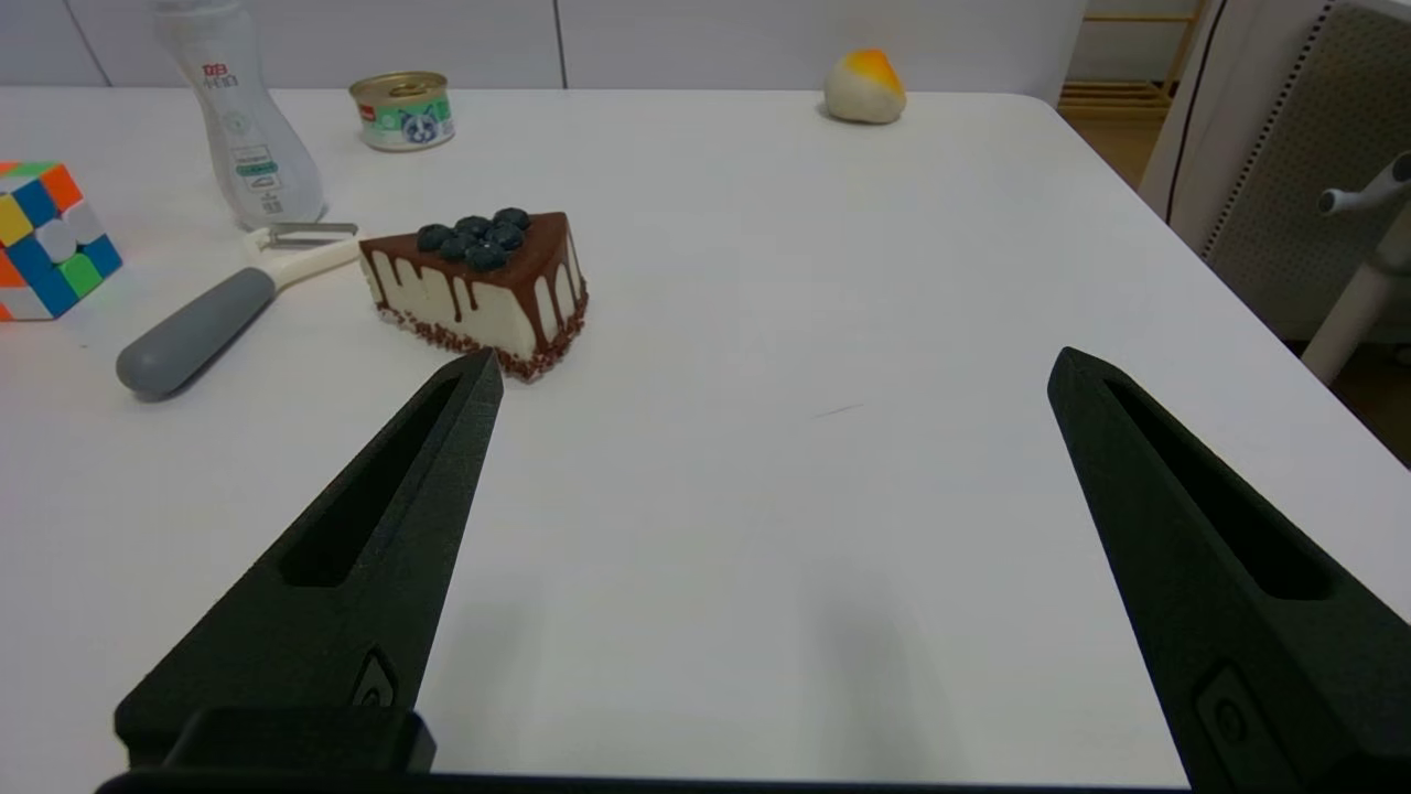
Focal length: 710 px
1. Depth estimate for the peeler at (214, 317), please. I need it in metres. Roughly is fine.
0.33 metres
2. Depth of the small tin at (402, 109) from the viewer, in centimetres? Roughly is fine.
52 centimetres
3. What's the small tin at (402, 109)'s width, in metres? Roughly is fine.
0.07 metres
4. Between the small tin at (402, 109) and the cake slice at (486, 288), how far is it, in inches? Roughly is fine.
12 inches
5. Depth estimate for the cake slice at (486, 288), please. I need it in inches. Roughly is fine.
12 inches
